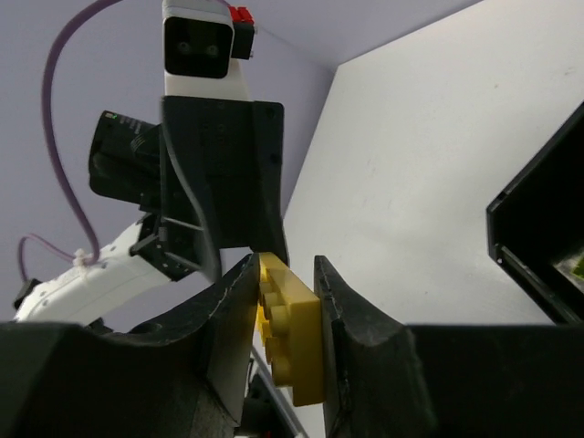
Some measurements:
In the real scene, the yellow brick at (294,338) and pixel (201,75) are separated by 191 mm, point to point.
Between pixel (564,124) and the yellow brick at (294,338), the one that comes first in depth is the yellow brick at (294,338).
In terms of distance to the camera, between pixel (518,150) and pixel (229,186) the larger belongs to pixel (518,150).
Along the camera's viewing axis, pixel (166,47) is 211 mm out.
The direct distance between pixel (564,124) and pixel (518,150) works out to 119 mm.
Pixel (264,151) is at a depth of 224 mm.
